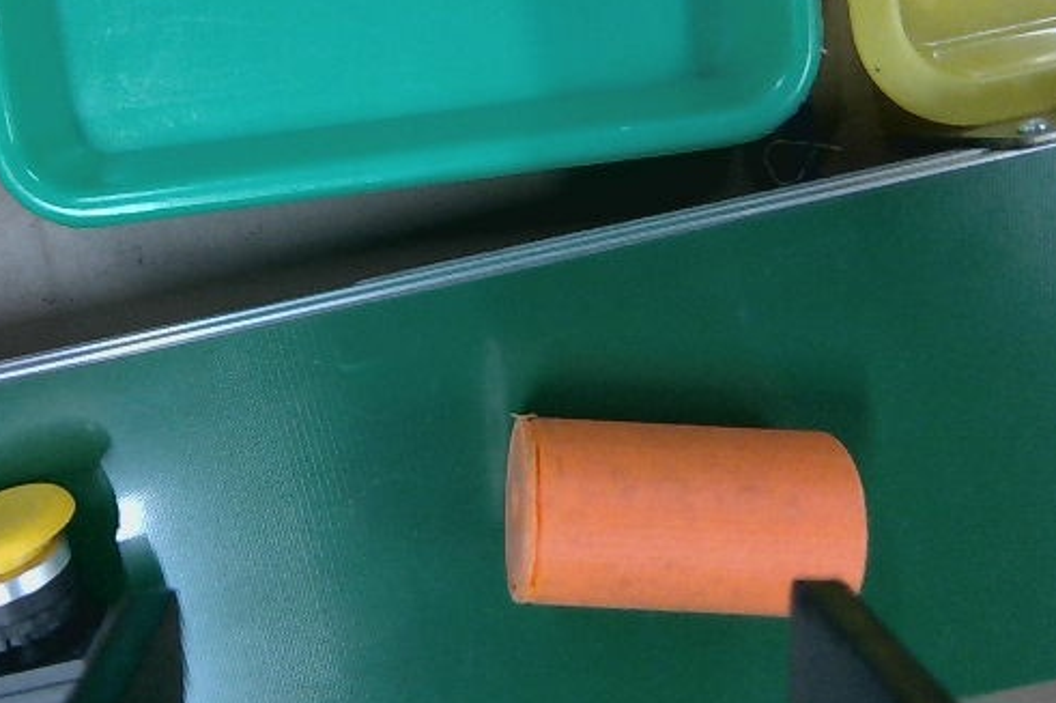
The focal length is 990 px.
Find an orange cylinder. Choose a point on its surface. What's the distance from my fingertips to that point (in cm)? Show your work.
Where the fingertips would meet: at (480, 614), depth ≈ 16.0 cm
Orange cylinder: at (626, 514), depth ≈ 24.4 cm
Ahead = object depth - fingertip depth = 24.4 - 16.0 = 8.4 cm
Right of the fingertips ≈ 4.2 cm
Down from the fingertips ≈ 0.7 cm
Distance = √(ahead² + right² + down²) = √(8.4² + 4.2² + 0.7²) = 9.4 cm
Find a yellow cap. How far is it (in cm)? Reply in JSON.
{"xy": [1, 532], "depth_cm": 25.5}
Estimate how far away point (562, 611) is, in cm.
27.6
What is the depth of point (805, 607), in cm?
13.8
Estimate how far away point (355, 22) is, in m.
0.315
